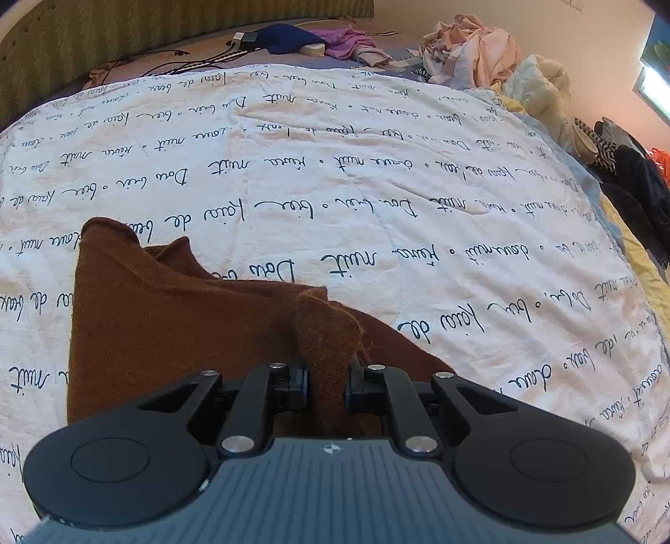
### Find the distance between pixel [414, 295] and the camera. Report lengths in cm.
23.5 centimetres

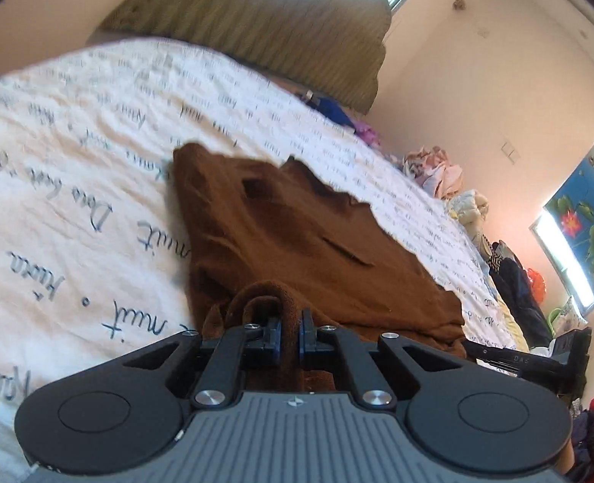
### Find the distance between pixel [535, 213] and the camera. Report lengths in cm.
175.1 centimetres

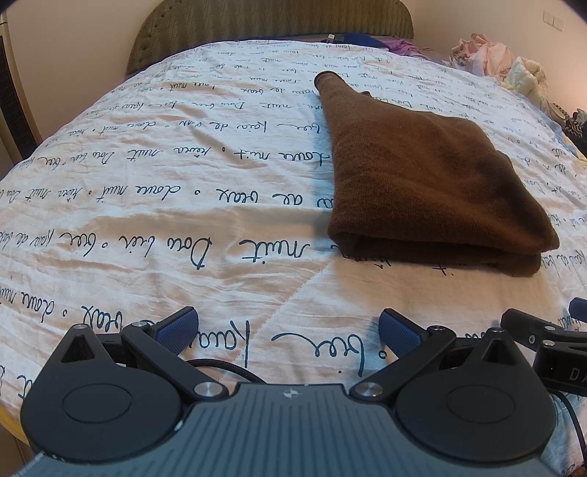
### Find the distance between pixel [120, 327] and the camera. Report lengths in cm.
13.9 centimetres

